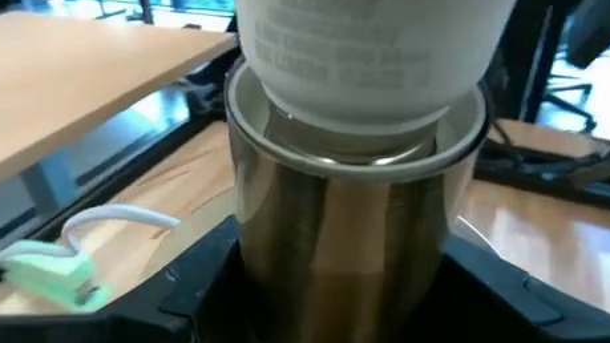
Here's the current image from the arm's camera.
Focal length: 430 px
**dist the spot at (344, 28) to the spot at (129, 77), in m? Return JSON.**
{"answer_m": 0.742}

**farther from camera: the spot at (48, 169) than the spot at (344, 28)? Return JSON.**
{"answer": true}

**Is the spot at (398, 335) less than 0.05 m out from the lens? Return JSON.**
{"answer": false}

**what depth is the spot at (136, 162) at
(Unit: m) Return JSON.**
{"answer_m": 0.589}

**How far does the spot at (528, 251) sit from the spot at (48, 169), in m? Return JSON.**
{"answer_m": 0.599}

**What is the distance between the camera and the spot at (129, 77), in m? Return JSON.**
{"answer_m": 0.710}

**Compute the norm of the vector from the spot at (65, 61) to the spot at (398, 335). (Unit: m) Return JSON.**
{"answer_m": 0.871}

